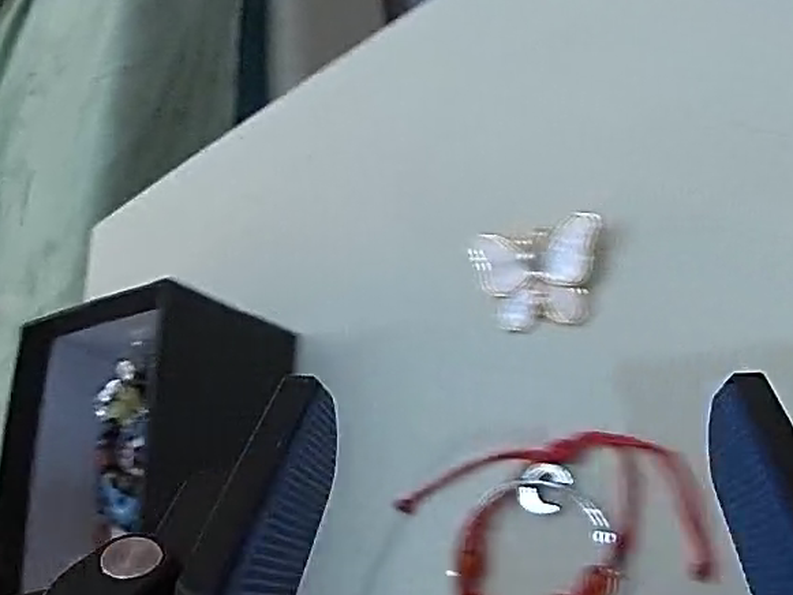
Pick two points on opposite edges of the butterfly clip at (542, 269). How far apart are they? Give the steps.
Actual size ≈ 2.7 cm
Edges: (534, 231), (555, 324)
Size in the image = sqrt((555 - 534)^2 + (324 - 231)^2) = 95 px
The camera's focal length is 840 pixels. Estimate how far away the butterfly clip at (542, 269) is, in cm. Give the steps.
Distance from the camera = focal length * actual size / size in the image = 840 * 2.7 / 95 = 23.9 cm
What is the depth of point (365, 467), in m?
0.243
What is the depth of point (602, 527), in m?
0.195
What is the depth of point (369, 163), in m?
0.297
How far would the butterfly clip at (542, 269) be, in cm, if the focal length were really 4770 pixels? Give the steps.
Distance from the camera = focal length * actual size / size in the image = 4770 * 2.7 / 95 = 135.6 cm
